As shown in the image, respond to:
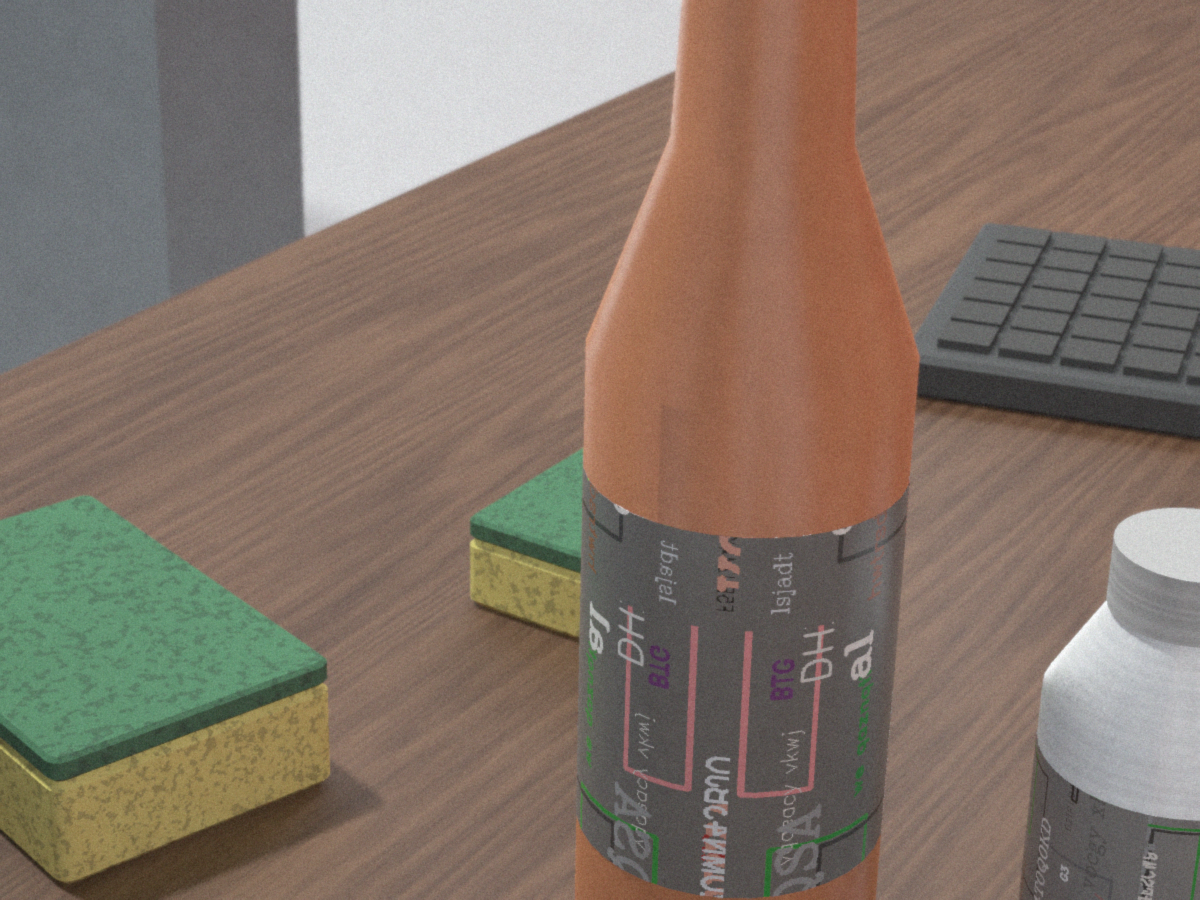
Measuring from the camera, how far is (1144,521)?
0.466 meters

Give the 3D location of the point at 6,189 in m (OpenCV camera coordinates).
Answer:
(-0.547, -0.240, 2.325)

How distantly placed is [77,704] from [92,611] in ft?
0.136

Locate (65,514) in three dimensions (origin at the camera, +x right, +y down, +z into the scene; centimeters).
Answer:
(-13.2, 1.6, 62.3)

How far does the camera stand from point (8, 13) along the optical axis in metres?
2.244

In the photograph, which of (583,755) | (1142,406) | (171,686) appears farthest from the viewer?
(1142,406)

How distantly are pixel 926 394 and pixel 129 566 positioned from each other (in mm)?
280

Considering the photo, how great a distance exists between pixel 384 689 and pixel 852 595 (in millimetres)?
194

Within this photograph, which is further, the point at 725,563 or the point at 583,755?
the point at 583,755

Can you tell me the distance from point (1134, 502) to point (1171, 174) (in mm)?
299

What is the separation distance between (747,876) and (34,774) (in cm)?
15.9

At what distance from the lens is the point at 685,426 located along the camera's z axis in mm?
430

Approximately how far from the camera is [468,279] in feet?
2.826

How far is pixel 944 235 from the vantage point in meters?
0.911

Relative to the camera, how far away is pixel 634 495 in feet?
1.451

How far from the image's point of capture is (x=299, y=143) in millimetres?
2364

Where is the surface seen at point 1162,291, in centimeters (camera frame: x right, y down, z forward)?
(18.2, -5.1, 81.8)

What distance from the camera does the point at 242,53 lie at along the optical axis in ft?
7.419

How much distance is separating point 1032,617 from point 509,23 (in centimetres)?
360.6

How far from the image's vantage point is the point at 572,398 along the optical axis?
2.534 feet

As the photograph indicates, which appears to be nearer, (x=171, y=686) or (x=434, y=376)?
(x=171, y=686)

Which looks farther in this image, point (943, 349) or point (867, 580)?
point (943, 349)

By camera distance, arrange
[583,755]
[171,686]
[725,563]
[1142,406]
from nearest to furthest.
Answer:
[725,563]
[583,755]
[171,686]
[1142,406]
